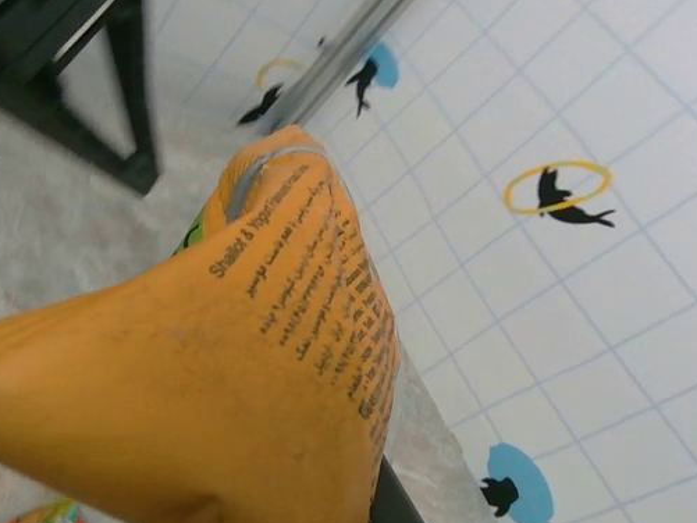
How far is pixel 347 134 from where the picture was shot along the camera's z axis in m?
0.763

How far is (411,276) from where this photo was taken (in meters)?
0.685

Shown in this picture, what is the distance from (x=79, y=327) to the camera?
50 millimetres

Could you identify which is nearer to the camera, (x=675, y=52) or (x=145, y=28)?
(x=145, y=28)

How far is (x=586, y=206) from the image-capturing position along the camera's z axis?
0.564 meters

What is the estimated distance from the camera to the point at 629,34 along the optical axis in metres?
0.547

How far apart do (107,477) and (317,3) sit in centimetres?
72.0

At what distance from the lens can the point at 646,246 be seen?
0.528m

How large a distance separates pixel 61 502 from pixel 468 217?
1.634ft

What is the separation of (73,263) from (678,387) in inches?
20.84

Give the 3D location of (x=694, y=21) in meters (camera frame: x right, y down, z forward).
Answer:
(0.317, -0.220, 0.514)

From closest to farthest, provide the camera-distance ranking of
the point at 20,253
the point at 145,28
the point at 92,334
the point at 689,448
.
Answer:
1. the point at 92,334
2. the point at 145,28
3. the point at 20,253
4. the point at 689,448

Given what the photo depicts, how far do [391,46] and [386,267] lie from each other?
11.52 inches

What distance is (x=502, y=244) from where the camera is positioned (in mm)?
615

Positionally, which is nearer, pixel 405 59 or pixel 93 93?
pixel 93 93

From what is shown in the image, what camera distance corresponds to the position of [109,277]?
1.363 ft

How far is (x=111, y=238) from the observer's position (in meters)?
0.441

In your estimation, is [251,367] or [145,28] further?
[145,28]

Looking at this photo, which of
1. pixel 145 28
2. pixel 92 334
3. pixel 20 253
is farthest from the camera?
pixel 20 253

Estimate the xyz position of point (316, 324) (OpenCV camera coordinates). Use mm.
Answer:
(-4, 8, 72)

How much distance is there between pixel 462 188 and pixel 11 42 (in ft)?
1.861

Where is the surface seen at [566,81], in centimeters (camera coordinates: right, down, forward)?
(22.8, -18.9, 58.2)

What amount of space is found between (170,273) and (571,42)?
0.625 m
